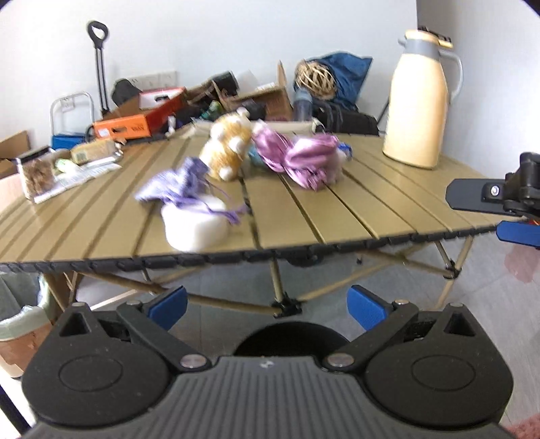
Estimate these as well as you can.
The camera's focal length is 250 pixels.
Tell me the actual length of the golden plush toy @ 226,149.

4 inches

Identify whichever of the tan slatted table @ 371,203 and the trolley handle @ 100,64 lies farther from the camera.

the trolley handle

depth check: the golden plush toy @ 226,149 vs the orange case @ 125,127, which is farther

the orange case

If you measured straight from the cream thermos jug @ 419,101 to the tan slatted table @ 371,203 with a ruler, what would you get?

12 inches

